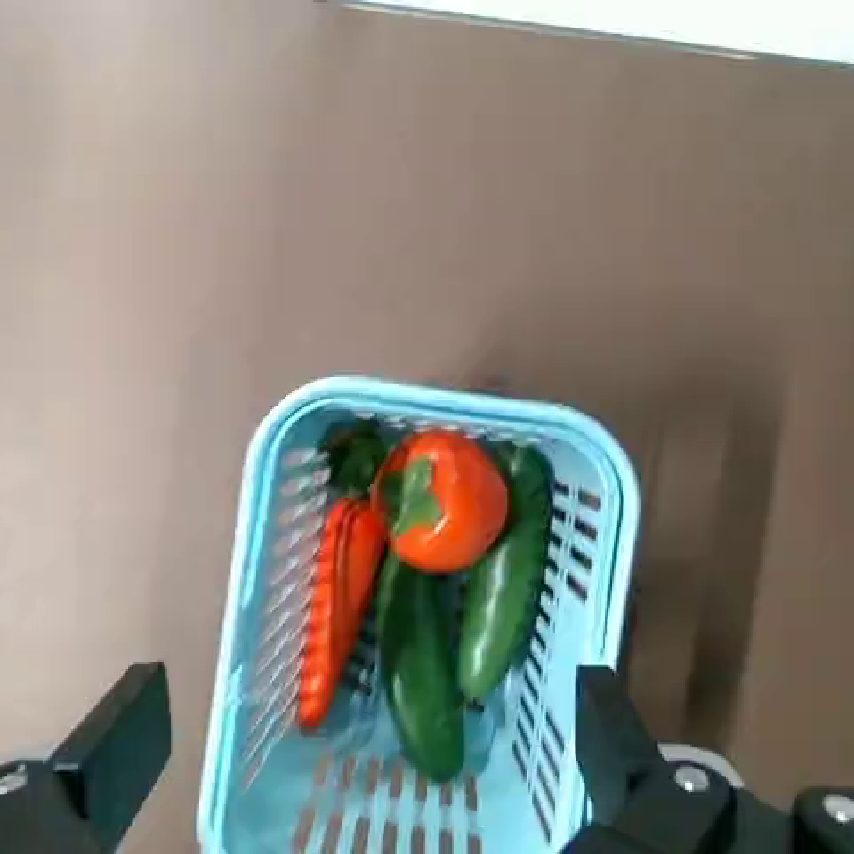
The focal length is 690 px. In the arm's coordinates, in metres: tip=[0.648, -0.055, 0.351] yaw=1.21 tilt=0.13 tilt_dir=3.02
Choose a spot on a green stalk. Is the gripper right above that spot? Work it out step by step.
Green stalk: pixel (413, 497)
Going straight down, the gripper lands at: (416, 524)
Gap right in the image ~ -0.002 m
Gap up in the image ~ 0.016 m
Image right, in the arm's axes = (cos(yaw), sin(yaw)) = (cos(1.21), sin(1.21)) = (0.353, 0.936)
Image up, in the arm's axes = (-sin(yaw), cos(yaw)) = (-0.936, 0.353)
Move = gap right * image right + gap up * image up = -0.002 * (0.353, 0.936) + 0.016 * (-0.936, 0.353) = (-0.016, 0.004) m
Target = tip + move = (0.648, -0.055) + (-0.016, 0.004) = (0.632, -0.051) m
Distance to move = sqrt((-0.016)**2 + 0.004**2) = 0.016 m
Lined up (within 0.02 m)? 0.016 < 0.02, so yes
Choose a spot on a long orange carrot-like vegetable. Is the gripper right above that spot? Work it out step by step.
Long orange carrot-like vegetable: pixel (333, 605)
Going straight down, the gripper lands at: (416, 524)
Gap right in the image ~ -0.058 m
Gap up in the image ~ -0.061 m
Image right, in the arm's axes = (cos(yaw), sin(yaw)) = (cos(1.21), sin(1.21)) = (0.353, 0.936)
Image up, in the arm's axes = (-sin(yaw), cos(yaw)) = (-0.936, 0.353)
Move = gap right * image right + gap up * image up = -0.058 * (0.353, 0.936) + (-0.061) * (-0.936, 0.353) = (0.037, -0.076) m
Target = tip + move = (0.648, -0.055) + (0.037, -0.076) = (0.685, -0.131) m
Distance to move = sqrt(0.037**2 + (-0.076)**2) = 0.085 m
Lined up (within 0.02 m)? 0.085 >= 0.02, so no
